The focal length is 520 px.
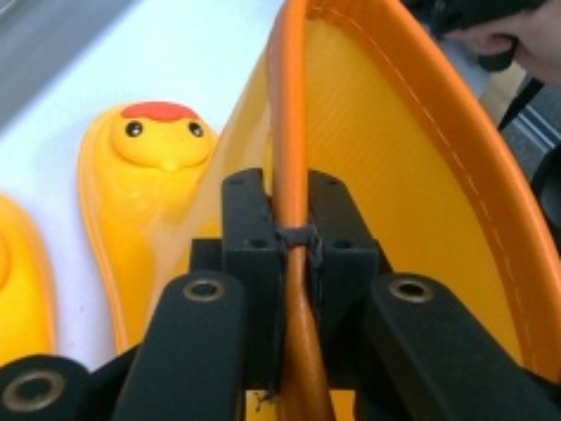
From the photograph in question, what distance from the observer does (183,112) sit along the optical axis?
0.26 m

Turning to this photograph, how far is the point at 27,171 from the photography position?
0.868 ft

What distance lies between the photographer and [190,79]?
0.31 meters

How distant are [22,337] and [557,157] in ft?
1.36

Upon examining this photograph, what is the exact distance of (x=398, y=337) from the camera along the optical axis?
0.230ft

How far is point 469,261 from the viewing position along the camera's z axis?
0.20 m

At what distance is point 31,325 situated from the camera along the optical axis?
0.21 meters

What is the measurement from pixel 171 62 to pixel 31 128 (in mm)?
92

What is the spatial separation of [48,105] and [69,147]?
0.088 feet

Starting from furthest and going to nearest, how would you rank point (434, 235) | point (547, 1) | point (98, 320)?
point (547, 1) > point (98, 320) > point (434, 235)

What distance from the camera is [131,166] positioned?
246 millimetres

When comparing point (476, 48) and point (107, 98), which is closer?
point (107, 98)

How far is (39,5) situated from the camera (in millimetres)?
288

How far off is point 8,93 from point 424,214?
0.734ft

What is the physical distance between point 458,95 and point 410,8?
14.1 centimetres

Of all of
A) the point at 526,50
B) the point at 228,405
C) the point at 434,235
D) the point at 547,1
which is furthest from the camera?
the point at 526,50

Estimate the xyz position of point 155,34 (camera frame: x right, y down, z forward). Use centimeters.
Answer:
(-7.7, -10.8, 31.2)

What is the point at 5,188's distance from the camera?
259 mm

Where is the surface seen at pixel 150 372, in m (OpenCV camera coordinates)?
(-0.016, 0.020, 0.061)

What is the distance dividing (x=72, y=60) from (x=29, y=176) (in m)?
0.07

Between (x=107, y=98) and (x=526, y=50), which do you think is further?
(x=526, y=50)

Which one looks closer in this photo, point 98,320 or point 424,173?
point 424,173

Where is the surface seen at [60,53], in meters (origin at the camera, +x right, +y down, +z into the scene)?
(-0.126, -0.090, 0.286)
